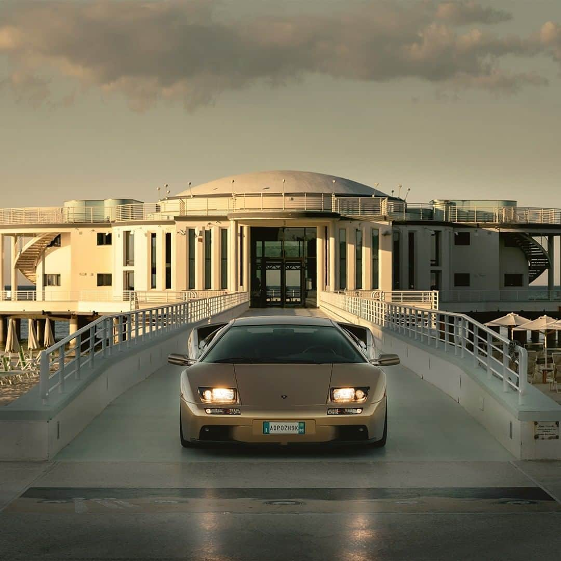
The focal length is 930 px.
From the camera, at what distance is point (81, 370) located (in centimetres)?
1343

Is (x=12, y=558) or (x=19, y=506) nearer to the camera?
(x=12, y=558)

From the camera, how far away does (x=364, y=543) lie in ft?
22.3

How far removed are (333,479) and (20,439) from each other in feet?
11.2

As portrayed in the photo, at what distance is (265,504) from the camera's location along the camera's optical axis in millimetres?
8039

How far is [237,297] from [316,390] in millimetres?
47028

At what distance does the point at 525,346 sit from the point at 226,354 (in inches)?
2252

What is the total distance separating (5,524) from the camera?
7359mm

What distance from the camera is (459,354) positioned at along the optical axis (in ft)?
54.2

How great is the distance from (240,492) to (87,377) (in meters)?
4.72

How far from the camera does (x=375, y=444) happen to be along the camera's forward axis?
10258 mm

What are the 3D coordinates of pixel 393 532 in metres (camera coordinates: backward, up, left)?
(-7.14, -1.93, -0.87)

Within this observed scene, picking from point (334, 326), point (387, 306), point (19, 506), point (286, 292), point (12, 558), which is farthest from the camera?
point (286, 292)

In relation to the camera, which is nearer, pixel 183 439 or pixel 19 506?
pixel 19 506

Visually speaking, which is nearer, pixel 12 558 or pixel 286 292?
pixel 12 558

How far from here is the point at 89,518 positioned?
7574 mm

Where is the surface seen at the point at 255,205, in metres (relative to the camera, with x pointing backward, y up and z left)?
(-72.44, 5.84, 1.92)

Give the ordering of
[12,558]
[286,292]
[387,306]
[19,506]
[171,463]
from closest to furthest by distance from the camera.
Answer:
[12,558] → [19,506] → [171,463] → [387,306] → [286,292]

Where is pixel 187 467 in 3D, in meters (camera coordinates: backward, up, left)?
(-9.55, -1.92, 0.95)

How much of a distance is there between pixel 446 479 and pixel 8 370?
34.5 m

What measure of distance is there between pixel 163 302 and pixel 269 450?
183 feet

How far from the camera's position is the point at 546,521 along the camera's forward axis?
24.5 ft

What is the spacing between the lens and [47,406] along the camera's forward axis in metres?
10.4
